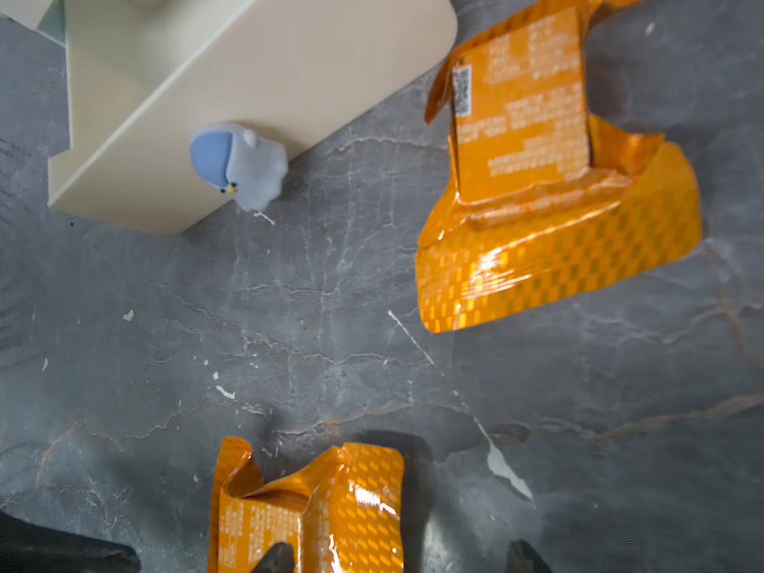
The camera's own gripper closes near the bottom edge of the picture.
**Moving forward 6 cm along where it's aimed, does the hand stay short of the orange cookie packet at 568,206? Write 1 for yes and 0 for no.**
0

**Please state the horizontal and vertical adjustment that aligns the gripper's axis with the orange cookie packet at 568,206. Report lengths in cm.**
Right: 3.9 cm and up: 7.2 cm

